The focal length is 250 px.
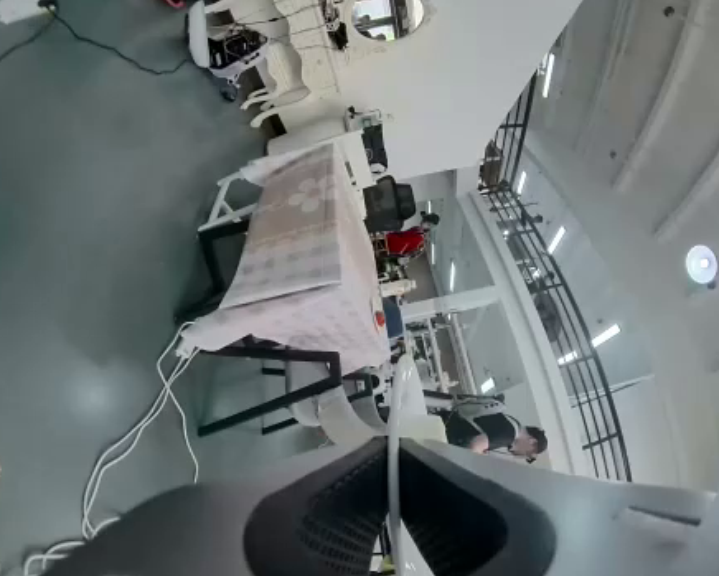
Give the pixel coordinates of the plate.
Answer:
[401, 395]

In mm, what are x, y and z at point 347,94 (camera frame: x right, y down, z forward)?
(-154, -1711, 1980)

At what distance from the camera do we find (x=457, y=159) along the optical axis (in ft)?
8.586

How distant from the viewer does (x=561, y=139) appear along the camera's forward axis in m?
4.385

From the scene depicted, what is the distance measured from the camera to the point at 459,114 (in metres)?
2.159

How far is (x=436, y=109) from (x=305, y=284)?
2.444 m

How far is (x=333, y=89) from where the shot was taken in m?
1.668

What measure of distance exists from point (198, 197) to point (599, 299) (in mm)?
6173

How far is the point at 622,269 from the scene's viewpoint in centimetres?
313.3

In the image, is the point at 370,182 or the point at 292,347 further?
the point at 370,182

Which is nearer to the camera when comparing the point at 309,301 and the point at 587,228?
the point at 309,301

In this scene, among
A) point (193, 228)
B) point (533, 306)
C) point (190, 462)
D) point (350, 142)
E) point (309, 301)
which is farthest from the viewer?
point (533, 306)

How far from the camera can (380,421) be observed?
1.055 meters

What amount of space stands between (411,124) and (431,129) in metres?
0.218

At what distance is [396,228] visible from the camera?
7.576 feet

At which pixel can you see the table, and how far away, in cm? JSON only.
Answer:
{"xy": [302, 241], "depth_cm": 69.6}

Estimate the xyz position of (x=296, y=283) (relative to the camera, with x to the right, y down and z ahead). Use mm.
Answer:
(-157, -13, 623)

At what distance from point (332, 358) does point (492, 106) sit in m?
2.804

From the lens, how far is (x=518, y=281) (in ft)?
11.444
